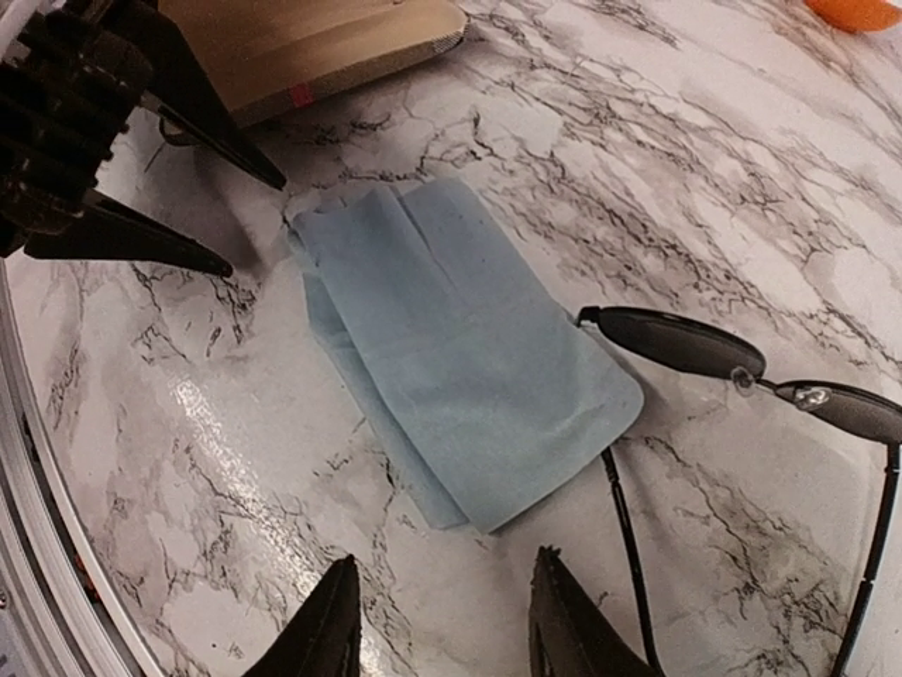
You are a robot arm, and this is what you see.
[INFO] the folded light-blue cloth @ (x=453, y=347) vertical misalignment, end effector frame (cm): 0.9 up
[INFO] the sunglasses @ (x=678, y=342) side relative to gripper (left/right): right
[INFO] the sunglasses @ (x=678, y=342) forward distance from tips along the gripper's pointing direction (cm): 5.8
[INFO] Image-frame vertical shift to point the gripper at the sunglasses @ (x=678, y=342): up
